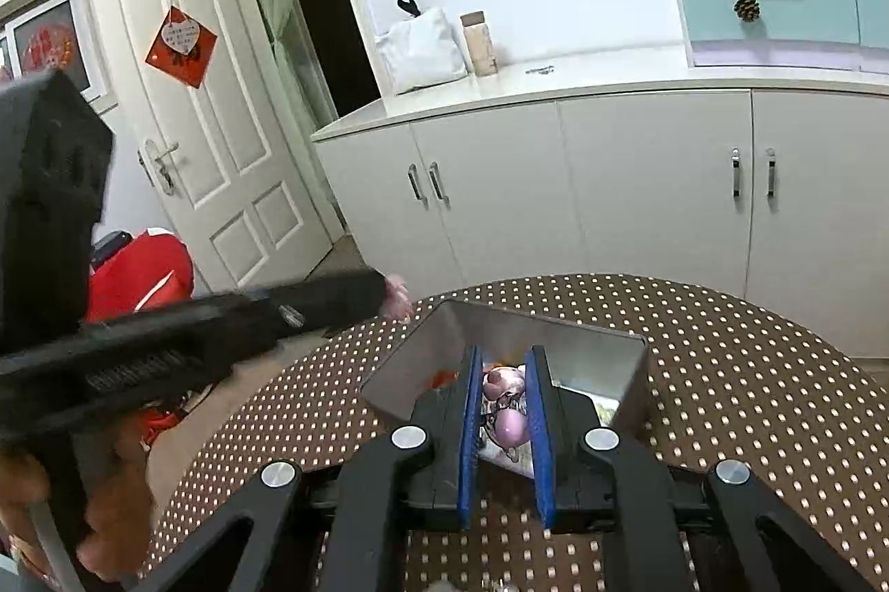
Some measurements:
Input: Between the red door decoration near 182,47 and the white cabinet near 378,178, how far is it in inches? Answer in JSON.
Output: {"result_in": 49.2}
